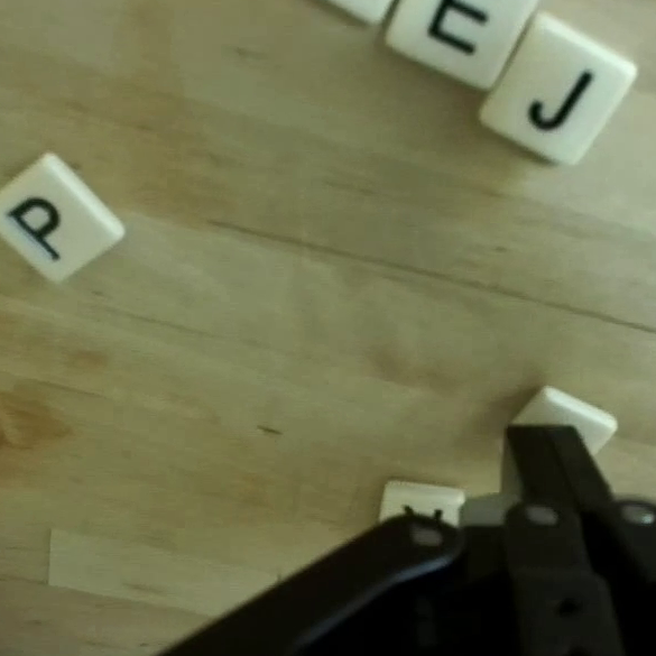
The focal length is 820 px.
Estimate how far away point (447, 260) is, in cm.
15.5
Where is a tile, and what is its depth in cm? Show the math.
Pixel: (569, 77)
Edges: (510, 65), (607, 122)
Size in pixels = √((607 - 510)² + (122 - 65)²) = 113 px
True size ≈ 1.8 cm
Depth = focal length · true size / size in pixels = 820 · 1.8 / 113 = 13.1 cm
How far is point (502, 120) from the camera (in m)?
0.134
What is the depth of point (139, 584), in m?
0.219
